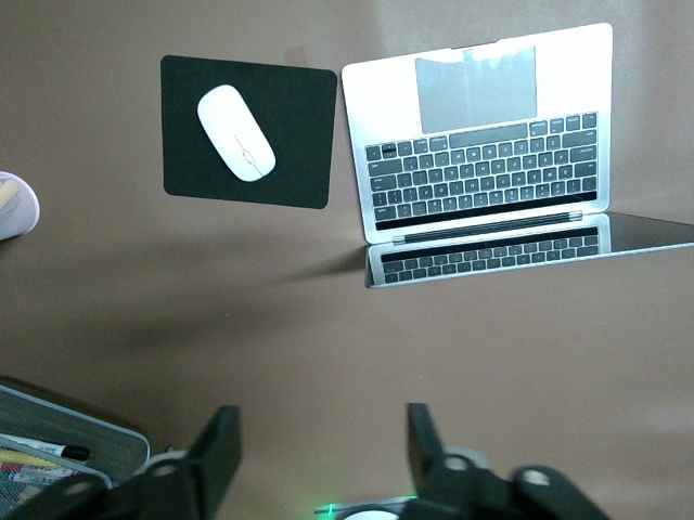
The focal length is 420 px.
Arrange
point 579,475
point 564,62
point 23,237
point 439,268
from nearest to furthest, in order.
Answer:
point 439,268, point 564,62, point 23,237, point 579,475

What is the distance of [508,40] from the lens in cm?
46.6

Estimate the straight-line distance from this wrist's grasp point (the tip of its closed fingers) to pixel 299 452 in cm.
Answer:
51.6

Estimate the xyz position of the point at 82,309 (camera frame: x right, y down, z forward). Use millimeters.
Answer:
(-365, 61, 569)

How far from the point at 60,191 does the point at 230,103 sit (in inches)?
9.91

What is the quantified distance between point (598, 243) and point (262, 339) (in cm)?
41.6

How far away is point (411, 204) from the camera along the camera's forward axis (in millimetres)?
517

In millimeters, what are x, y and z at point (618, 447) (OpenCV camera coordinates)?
(396, 271, 614)

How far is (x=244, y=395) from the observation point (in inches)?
23.69

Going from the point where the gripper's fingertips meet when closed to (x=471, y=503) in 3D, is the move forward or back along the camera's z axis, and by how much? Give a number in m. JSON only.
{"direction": "back", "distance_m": 0.067}

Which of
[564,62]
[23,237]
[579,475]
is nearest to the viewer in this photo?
[564,62]

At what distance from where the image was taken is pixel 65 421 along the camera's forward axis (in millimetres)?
575

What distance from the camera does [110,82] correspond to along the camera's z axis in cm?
48.9

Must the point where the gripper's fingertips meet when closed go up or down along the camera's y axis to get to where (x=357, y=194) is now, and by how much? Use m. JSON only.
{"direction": "up", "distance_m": 0.149}

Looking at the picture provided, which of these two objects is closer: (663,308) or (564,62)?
(564,62)

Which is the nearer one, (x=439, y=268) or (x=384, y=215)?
(x=439, y=268)

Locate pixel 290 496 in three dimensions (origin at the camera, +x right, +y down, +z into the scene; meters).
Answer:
(-0.094, 0.362, 0.650)

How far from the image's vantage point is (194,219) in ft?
1.745

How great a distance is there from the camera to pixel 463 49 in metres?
0.468

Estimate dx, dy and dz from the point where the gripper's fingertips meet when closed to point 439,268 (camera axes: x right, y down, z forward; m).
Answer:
(0.096, -0.059, 0.240)

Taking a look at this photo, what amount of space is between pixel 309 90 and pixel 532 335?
0.427m

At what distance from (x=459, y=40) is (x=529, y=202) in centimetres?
20.6

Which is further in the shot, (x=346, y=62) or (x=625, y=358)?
(x=625, y=358)

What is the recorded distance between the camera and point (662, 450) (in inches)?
24.15

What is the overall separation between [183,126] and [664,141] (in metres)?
0.572

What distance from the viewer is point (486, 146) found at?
49.6 centimetres

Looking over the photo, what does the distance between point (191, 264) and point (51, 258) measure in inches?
7.35
